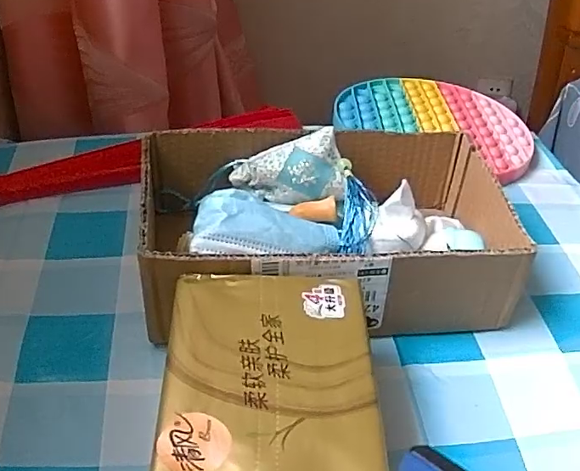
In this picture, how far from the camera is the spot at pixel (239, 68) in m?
1.130 meters
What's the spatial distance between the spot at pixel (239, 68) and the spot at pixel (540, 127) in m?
0.619 meters
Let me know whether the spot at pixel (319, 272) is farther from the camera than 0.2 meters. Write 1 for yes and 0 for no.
1
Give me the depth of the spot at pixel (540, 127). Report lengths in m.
1.228 meters
